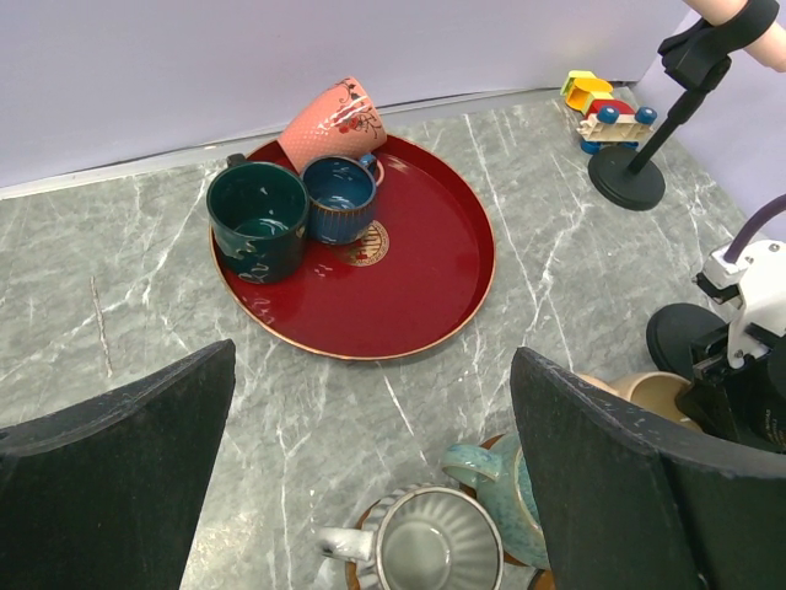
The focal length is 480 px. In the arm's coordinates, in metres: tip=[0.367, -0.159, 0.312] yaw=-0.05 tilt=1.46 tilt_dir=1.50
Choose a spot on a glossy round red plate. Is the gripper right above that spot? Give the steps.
Glossy round red plate: pixel (386, 295)
Where the gripper would land: (316, 511)
Error right in the picture ≈ 0.052 m
Error up in the picture ≈ 0.208 m
Picture right, in the arm's axes = (cos(yaw), sin(yaw)) = (cos(-0.05), sin(-0.05)) = (0.999, -0.050)
Picture up, in the arm's axes = (-sin(yaw), cos(yaw)) = (0.050, 0.999)
Move = error right × picture right + error up × picture up = 0.052 × (0.999, -0.050) + 0.208 × (0.050, 0.999) = (0.062, 0.205) m
Target = tip + move = (0.367, -0.159) + (0.062, 0.205) = (0.429, 0.046) m
Length of the move = √(0.062² + 0.205²) = 0.214 m
Lined up (within 0.02 m)? 0.214 ≥ 0.02, so no
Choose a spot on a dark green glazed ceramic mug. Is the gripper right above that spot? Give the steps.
Dark green glazed ceramic mug: pixel (258, 202)
Where the gripper would land: (316, 511)
Error right in the picture ≈ -0.086 m
Error up in the picture ≈ 0.271 m
Picture right, in the arm's axes = (cos(yaw), sin(yaw)) = (cos(-0.05), sin(-0.05)) = (0.999, -0.050)
Picture up, in the arm's axes = (-sin(yaw), cos(yaw)) = (0.050, 0.999)
Move = error right × picture right + error up × picture up = -0.086 × (0.999, -0.050) + 0.271 × (0.050, 0.999) = (-0.072, 0.275) m
Target = tip + move = (0.367, -0.159) + (-0.072, 0.275) = (0.295, 0.116) m
Length of the move = √((-0.072)² + 0.275²) = 0.284 m
Lined up (within 0.02 m)? 0.284 ≥ 0.02, so no
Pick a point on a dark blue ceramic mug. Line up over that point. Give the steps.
Dark blue ceramic mug: pixel (342, 184)
Where the gripper would land: (316, 511)
Error right in the picture ≈ -0.006 m, ignoring height (the point only appears right of the landing spot because of the viewpoint)
Error up in the picture ≈ 0.315 m
Picture right, in the arm's axes = (cos(yaw), sin(yaw)) = (cos(-0.05), sin(-0.05)) = (0.999, -0.050)
Picture up, in the arm's axes = (-sin(yaw), cos(yaw)) = (0.050, 0.999)
Move = error right × picture right + error up × picture up = -0.006 × (0.999, -0.050) + 0.315 × (0.050, 0.999) = (0.010, 0.315) m
Target = tip + move = (0.367, -0.159) + (0.010, 0.315) = (0.377, 0.156) m
Length of the move = √(0.010² + 0.315²) = 0.315 m
Lined up before moving (within 0.02 m)? 0.315 ≥ 0.02, so no
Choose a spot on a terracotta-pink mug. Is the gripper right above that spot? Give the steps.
Terracotta-pink mug: pixel (339, 123)
Where the gripper would land: (316, 511)
Error right in the picture ≈ -0.016 m, ignoring height (the point only appears right of the landing spot because of the viewpoint)
Error up in the picture ≈ 0.359 m
Picture right, in the arm's axes = (cos(yaw), sin(yaw)) = (cos(-0.05), sin(-0.05)) = (0.999, -0.050)
Picture up, in the arm's axes = (-sin(yaw), cos(yaw)) = (0.050, 0.999)
Move = error right × picture right + error up × picture up = -0.016 × (0.999, -0.050) + 0.359 × (0.050, 0.999) = (0.002, 0.359) m
Target = tip + move = (0.367, -0.159) + (0.002, 0.359) = (0.369, 0.200) m
Length of the move = √(0.002² + 0.359²) = 0.359 m
Lined up (within 0.02 m)? 0.359 ≥ 0.02, so no
